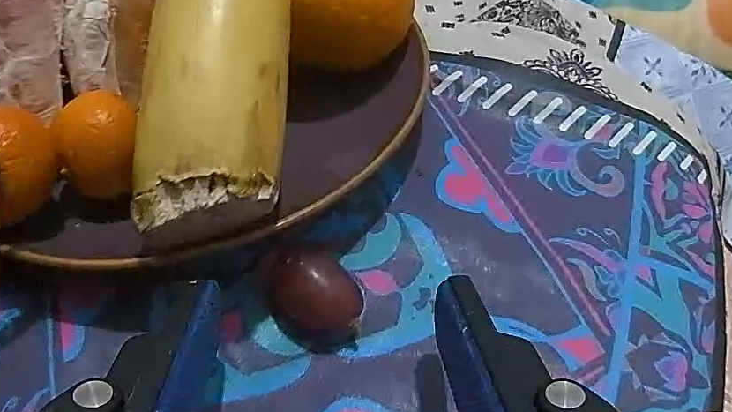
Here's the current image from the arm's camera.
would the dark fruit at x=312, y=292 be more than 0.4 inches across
Yep
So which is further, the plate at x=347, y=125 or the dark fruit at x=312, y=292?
The plate
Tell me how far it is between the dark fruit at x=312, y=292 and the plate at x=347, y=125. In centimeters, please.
6.4 centimeters
